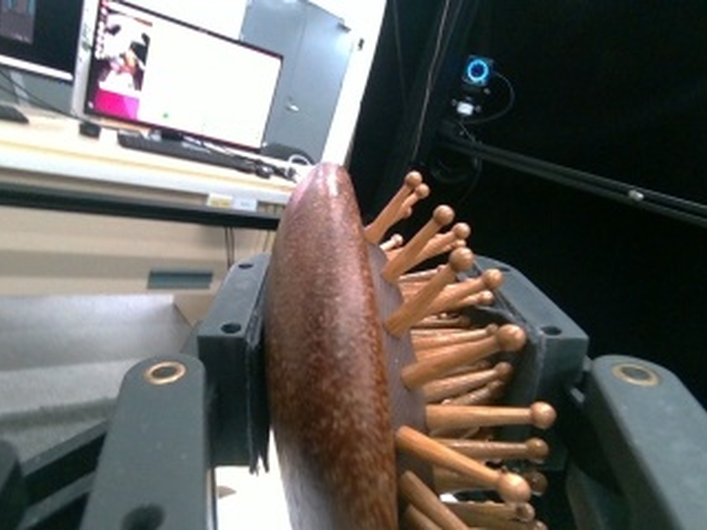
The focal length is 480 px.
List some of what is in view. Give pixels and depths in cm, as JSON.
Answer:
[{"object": "hairbrush", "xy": [339, 365], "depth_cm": 7.1}]

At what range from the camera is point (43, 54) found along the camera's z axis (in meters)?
1.34

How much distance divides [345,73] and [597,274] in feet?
13.16

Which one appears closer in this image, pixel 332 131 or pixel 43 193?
pixel 43 193

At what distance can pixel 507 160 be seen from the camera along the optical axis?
129.9 cm

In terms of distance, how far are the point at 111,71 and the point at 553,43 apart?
49.94 inches

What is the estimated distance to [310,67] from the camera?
4.43 m

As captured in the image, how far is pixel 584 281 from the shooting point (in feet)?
4.03

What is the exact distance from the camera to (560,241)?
127.0 cm

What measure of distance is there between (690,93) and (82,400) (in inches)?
67.89

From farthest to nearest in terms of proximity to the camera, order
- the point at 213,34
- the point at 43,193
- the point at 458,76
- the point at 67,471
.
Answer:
the point at 213,34 → the point at 458,76 → the point at 43,193 → the point at 67,471

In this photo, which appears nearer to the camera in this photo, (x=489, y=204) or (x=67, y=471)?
(x=67, y=471)

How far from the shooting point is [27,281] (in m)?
1.23

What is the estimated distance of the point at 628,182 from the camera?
43.87 inches

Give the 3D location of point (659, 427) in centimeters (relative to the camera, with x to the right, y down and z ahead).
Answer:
(4.1, 2.2, 6.6)

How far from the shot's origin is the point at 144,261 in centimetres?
140.0

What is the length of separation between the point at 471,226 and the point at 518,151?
10.30 inches

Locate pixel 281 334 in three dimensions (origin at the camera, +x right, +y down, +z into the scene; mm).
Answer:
(-12, 12, 79)
